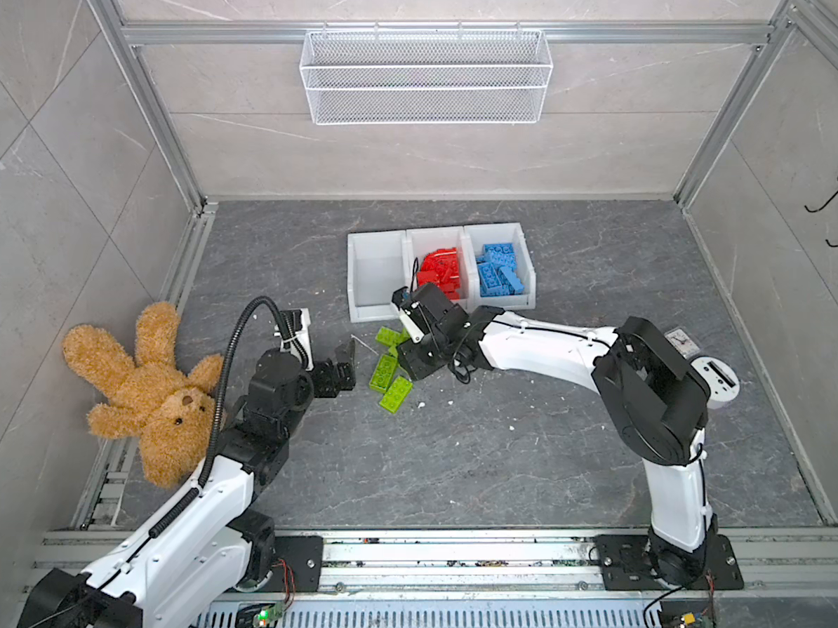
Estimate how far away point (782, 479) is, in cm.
82.9
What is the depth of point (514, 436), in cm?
87.5
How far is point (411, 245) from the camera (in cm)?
104.7
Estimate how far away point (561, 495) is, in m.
0.816
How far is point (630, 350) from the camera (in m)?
0.562
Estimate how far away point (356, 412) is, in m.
0.901
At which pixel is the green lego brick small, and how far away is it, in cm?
(394, 400), 90.8 cm
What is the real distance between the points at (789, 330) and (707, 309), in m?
0.138
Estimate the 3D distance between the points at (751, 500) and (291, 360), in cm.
75.4
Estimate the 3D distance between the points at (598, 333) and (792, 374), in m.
0.622
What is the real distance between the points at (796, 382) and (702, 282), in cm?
24.6
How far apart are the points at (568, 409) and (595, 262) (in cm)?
34.9
